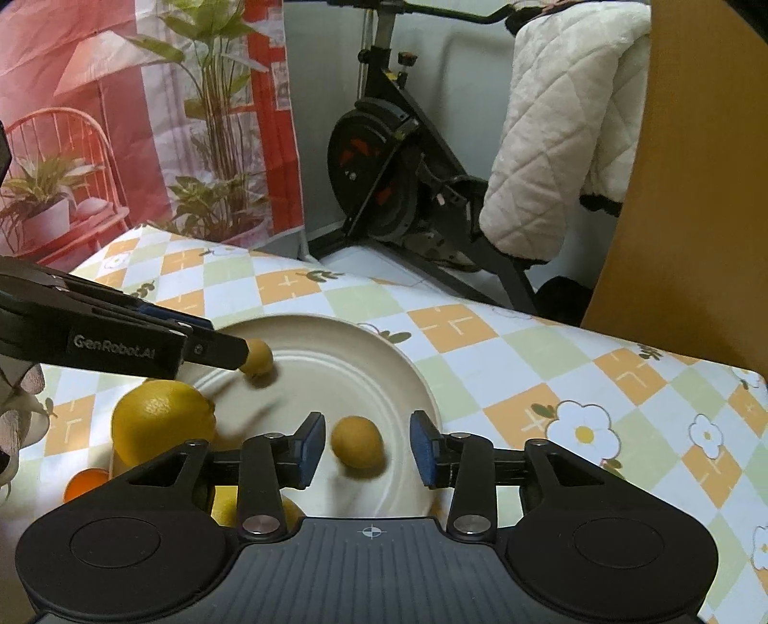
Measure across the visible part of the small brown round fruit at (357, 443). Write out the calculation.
Actual size ≈ 2.8 cm
Endpoints: (357, 415), (357, 468)
Size in the image = 468 - 415 = 53 px
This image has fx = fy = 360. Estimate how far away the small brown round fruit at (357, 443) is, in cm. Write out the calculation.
Depth = focal length · actual size / size in the image = 360 · 2.8 / 53 = 19.0 cm
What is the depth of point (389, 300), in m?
0.310
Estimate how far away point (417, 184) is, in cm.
97.3
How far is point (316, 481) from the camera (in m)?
0.183
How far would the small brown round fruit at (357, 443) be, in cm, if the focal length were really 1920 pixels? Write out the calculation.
Depth = focal length · actual size / size in the image = 1920 · 2.8 / 53 = 101.4 cm
